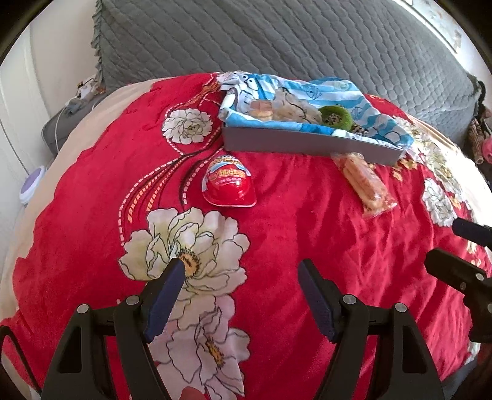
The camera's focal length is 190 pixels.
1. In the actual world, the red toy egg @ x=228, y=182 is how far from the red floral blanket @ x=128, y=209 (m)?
0.108 m
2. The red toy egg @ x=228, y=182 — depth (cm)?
17.8 cm
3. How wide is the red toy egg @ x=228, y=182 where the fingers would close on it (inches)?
2.0 in
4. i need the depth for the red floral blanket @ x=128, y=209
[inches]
6.8 in
